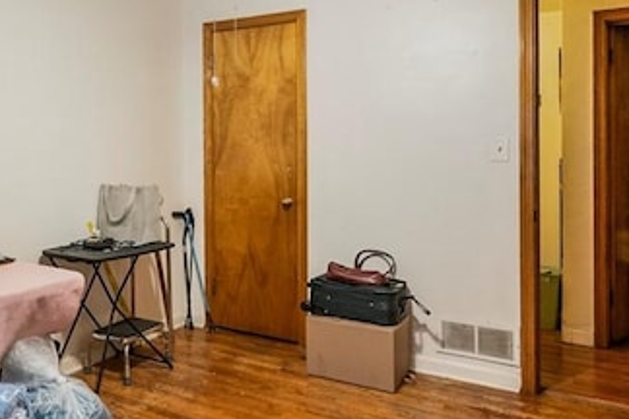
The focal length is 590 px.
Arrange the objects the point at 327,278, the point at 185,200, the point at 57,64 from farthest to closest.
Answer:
the point at 185,200 → the point at 327,278 → the point at 57,64

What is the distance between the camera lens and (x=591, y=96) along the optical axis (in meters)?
4.12

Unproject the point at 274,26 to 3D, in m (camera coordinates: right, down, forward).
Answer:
(-0.27, -1.19, 3.79)

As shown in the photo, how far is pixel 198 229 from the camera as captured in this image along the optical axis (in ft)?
13.5

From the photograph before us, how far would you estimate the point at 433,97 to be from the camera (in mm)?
3437

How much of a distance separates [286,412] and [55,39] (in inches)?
87.5

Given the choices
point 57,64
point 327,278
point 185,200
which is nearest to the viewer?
point 57,64

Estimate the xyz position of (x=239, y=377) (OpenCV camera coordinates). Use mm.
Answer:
(-428, 919, 3289)

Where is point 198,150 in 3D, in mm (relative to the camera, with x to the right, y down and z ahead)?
(-819, -417, 4053)

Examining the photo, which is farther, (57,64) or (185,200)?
(185,200)

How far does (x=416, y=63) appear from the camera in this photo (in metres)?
3.46

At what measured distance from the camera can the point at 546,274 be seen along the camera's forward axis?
4.48 m

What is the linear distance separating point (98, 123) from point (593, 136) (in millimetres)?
3097

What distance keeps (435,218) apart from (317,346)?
968mm

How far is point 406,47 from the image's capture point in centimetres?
347

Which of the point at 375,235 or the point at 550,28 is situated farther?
the point at 550,28

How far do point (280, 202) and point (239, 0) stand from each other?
138 centimetres

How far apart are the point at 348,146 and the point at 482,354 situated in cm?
135

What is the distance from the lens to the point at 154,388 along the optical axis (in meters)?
3.03

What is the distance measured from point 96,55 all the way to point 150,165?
2.70 feet

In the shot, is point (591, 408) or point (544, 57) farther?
point (544, 57)

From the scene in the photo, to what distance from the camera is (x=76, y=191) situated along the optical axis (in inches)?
122

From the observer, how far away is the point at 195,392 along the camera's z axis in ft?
9.94
